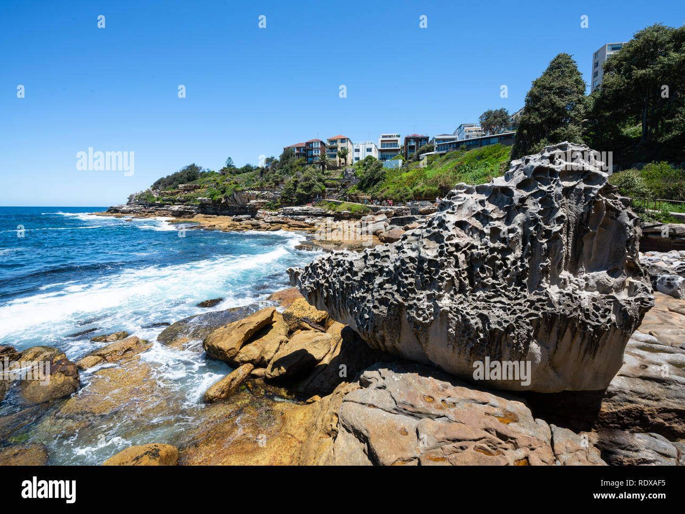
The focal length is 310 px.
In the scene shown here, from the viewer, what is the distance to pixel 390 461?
12.0 feet

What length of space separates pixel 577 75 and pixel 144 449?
44001 millimetres

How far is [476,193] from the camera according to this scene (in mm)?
5999

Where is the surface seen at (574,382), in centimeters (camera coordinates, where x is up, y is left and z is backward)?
(-203, -376, -503)

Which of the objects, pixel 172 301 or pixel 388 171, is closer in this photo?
pixel 172 301

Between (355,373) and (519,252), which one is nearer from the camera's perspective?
(519,252)

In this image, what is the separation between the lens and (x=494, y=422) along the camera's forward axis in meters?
4.25

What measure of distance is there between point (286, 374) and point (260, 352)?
1.38 meters

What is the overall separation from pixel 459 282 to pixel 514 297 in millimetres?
844

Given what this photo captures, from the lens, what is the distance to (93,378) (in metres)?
8.63

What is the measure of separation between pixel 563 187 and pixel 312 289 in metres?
5.11

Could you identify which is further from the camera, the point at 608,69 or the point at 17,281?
the point at 608,69

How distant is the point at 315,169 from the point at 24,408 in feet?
200

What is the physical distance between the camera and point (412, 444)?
3929mm

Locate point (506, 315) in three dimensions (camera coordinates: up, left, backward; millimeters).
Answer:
(-913, -2584, -4878)

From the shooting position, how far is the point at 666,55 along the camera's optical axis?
2385 centimetres

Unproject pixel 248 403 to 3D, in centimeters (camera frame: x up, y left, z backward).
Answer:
(-343, 221, -729)

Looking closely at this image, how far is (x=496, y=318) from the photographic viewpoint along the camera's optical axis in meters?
4.88

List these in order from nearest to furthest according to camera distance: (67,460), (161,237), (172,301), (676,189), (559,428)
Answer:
1. (559,428)
2. (67,460)
3. (172,301)
4. (676,189)
5. (161,237)

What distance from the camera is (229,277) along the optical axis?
1938cm

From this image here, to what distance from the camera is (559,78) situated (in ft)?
101

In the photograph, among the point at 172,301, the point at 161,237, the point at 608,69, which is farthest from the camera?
the point at 161,237

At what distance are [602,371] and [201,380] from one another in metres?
8.88
